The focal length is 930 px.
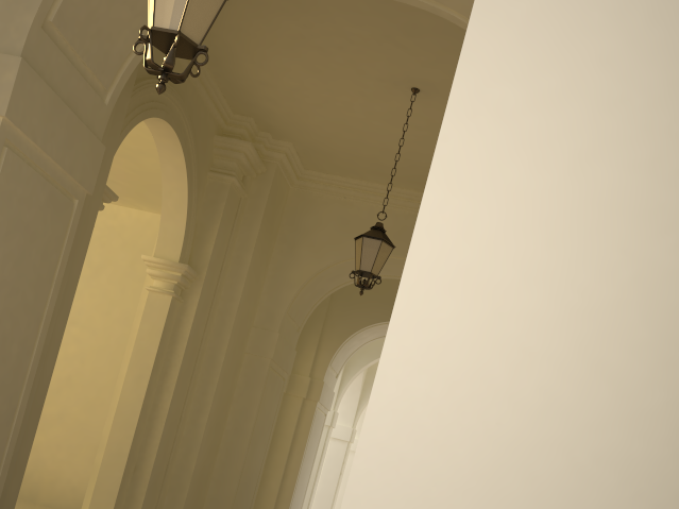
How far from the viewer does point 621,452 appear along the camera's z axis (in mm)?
1093

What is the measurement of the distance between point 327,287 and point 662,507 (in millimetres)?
14842

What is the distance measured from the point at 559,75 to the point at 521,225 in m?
0.20

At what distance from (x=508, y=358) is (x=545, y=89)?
0.34 meters

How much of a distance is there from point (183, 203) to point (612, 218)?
39.4 feet

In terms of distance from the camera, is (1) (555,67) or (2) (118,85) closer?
(1) (555,67)

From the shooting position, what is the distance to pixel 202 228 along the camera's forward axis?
44.4ft

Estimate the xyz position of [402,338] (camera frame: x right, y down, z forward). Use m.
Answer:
(0.08, 0.10, 1.17)

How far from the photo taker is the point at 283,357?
15257 millimetres

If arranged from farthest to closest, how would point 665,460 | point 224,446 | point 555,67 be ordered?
point 224,446 → point 555,67 → point 665,460

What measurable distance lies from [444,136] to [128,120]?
32.8 feet

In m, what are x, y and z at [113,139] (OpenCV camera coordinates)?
(-2.32, -1.15, 9.93)

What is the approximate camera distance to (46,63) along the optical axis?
278 inches

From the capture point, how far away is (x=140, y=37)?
463 cm

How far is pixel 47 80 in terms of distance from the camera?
7110 millimetres

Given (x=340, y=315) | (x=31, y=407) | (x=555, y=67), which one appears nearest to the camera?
(x=555, y=67)

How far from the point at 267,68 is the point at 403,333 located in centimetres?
1132

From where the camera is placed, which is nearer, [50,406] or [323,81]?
[323,81]

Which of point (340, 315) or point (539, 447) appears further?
point (340, 315)

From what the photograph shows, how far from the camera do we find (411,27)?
10379 mm

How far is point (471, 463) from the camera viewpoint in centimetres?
111

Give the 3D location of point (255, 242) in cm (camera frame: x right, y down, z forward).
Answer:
(-125, -16, 1418)

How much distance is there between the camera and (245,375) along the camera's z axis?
1463 cm
